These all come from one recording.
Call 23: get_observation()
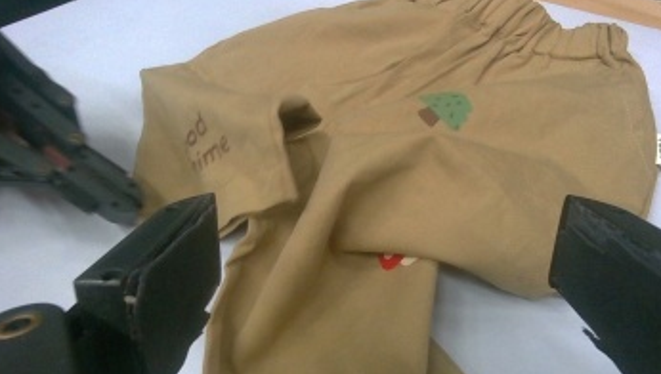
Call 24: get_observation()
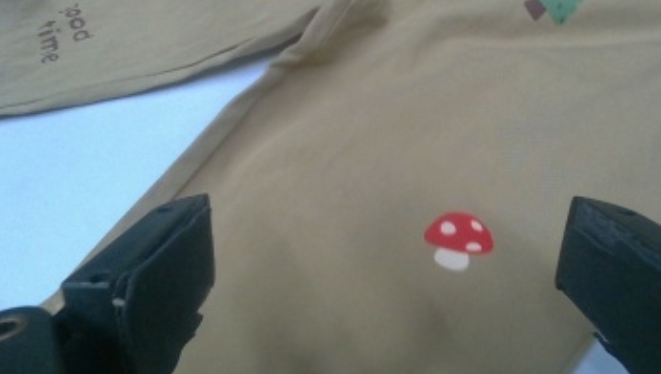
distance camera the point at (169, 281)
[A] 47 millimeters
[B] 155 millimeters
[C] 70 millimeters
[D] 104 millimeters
C
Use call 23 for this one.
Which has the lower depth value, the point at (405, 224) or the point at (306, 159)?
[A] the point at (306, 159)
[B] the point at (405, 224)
B
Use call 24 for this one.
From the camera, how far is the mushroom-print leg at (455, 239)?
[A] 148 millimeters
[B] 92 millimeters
A
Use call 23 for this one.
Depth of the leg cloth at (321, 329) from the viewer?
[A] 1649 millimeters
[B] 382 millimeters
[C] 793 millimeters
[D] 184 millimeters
D
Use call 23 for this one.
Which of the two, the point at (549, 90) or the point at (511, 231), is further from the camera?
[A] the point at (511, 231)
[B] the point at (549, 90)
B
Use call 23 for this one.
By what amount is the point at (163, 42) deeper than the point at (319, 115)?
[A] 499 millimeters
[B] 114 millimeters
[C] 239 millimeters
B
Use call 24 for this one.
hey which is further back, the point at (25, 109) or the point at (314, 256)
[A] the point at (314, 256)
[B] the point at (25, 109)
B
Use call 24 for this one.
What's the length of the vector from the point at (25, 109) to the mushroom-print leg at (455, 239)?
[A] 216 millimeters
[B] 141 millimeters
A
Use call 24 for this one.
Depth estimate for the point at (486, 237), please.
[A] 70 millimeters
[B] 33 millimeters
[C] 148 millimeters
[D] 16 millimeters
C
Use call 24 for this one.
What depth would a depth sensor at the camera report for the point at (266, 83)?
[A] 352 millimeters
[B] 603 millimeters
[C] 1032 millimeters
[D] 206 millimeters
D
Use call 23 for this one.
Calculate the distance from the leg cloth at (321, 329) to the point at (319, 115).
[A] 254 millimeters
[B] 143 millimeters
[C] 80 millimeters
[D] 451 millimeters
B
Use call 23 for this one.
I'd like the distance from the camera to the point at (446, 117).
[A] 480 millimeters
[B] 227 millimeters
B
